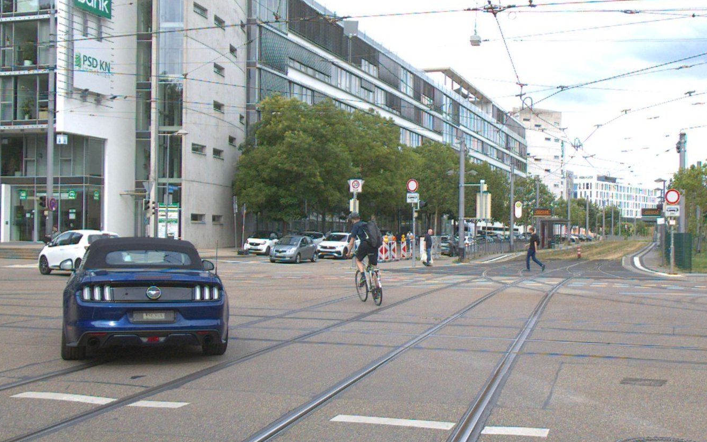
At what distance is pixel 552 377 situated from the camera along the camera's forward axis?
362 inches

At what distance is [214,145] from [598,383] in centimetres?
5191

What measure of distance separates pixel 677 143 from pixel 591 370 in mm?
37884

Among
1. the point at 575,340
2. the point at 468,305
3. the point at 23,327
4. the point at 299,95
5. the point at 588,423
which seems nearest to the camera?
the point at 588,423

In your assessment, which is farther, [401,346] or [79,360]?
[401,346]

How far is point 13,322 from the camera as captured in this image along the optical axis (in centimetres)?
1456

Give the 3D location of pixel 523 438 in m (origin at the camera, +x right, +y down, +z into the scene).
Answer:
(1.28, 1.56, 6.43)

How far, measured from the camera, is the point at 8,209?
5645 cm

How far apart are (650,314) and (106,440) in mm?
12548

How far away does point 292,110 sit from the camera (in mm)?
60419

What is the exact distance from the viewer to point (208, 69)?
57.9 meters

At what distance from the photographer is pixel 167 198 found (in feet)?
164

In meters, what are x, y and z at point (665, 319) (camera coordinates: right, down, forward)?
(5.78, 1.73, 15.68)

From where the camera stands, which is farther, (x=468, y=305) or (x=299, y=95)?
(x=299, y=95)

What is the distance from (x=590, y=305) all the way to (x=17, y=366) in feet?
40.9

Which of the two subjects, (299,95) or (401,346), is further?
(299,95)

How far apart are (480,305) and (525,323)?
3700mm

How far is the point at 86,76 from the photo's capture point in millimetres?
53293

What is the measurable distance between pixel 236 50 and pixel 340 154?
12.0 m

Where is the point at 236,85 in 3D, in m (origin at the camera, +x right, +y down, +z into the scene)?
(-8.57, -9.48, 63.76)

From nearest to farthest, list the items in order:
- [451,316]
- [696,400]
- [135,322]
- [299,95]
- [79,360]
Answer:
[696,400] < [135,322] < [79,360] < [451,316] < [299,95]

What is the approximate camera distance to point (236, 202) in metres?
56.4

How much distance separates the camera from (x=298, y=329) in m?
13.7
